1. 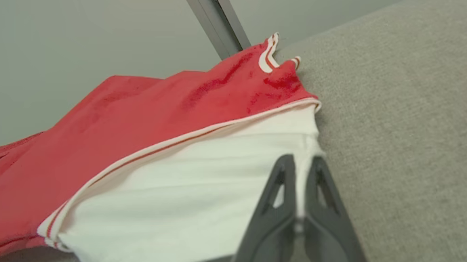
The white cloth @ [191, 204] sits 6.1 inches from the camera.
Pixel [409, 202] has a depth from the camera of 4.9 inches.
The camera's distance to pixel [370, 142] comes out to 6.3 inches.
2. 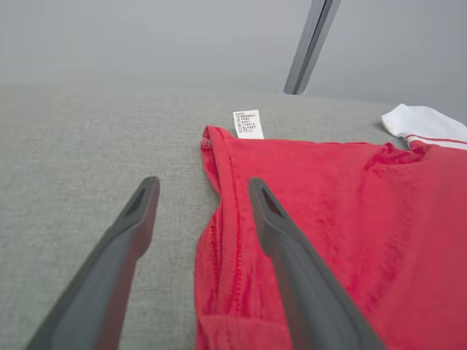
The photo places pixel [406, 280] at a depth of 6.0 inches.
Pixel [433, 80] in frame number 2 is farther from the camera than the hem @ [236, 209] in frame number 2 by 21.2 inches.
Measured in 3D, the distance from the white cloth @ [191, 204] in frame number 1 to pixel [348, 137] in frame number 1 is 3.4 inches.
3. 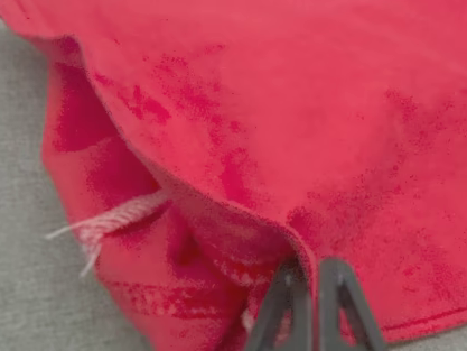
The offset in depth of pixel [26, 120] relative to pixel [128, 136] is 2.0 inches.
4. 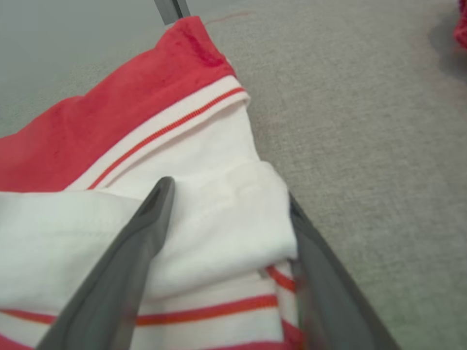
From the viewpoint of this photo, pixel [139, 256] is 2.7 inches away.
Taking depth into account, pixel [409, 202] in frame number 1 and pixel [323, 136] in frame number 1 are 2.6 inches apart.
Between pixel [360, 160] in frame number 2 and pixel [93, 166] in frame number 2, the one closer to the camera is pixel [93, 166] in frame number 2.
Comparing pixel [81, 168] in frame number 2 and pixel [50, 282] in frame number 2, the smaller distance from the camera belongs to pixel [50, 282] in frame number 2.
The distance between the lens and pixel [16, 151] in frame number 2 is 7.4 inches.
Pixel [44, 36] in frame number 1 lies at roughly 26.0 inches from the camera.
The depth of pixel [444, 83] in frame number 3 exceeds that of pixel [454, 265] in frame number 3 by 0.9 inches.
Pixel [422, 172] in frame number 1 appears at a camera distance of 5.2 inches.
